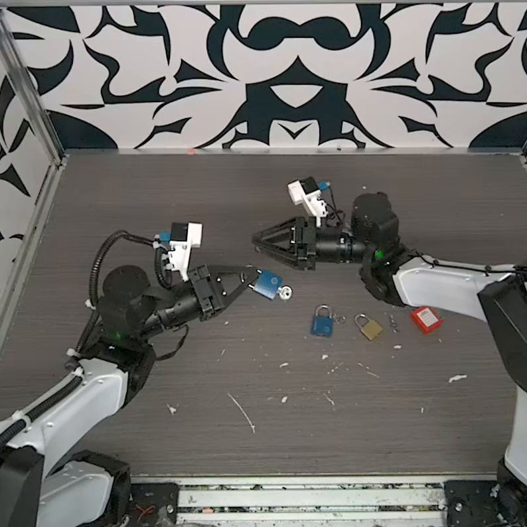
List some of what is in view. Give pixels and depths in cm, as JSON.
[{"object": "brass padlock", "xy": [372, 328], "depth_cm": 94.7}]
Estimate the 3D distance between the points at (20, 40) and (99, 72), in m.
0.163
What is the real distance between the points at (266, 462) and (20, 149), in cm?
83.7
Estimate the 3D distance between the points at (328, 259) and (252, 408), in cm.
29.4
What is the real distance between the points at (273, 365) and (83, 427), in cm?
41.5
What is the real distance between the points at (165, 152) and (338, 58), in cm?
48.2
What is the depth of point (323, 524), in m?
0.746
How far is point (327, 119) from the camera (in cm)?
121.8
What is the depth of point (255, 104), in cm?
118.5
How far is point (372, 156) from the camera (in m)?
1.260
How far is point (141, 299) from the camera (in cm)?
62.7
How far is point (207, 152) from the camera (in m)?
1.275
